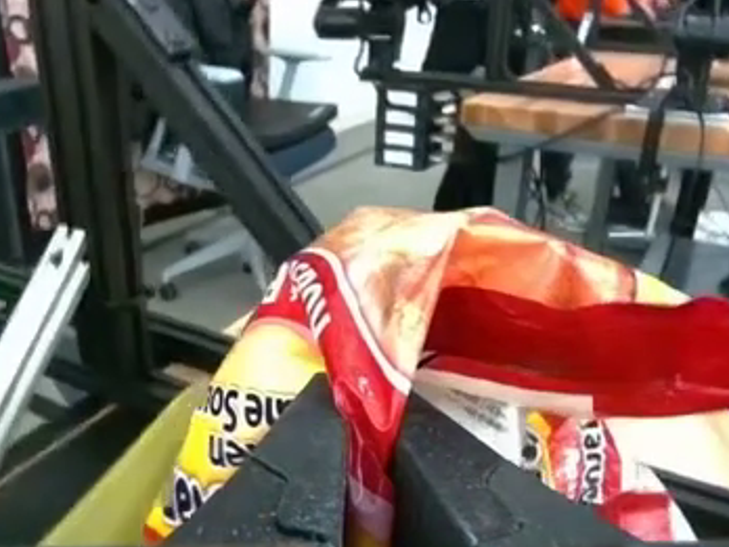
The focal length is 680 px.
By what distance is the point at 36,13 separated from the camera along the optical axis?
0.30m

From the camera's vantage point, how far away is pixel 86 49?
0.30 meters

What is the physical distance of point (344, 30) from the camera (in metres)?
1.28

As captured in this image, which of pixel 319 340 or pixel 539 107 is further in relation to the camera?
pixel 539 107

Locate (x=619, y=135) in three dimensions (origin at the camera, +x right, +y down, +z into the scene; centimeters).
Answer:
(42.7, -23.3, 120.5)

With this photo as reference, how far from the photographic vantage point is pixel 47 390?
0.38 m

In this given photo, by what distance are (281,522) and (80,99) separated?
0.30m

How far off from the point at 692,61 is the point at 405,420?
3.964 ft

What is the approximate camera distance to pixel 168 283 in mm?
2405

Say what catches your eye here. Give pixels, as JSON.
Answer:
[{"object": "red noodle packet", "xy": [518, 340]}]

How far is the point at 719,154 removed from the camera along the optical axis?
1.14 m

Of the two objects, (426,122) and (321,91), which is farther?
(321,91)

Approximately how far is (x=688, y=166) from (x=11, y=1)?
1.94 metres

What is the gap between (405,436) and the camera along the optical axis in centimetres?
8.2

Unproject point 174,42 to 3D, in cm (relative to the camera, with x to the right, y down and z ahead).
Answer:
(-8.3, -10.0, 29.3)

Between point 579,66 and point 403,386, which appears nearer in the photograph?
point 403,386

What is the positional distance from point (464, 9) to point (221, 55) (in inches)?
35.47

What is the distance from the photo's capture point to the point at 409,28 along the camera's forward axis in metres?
1.68
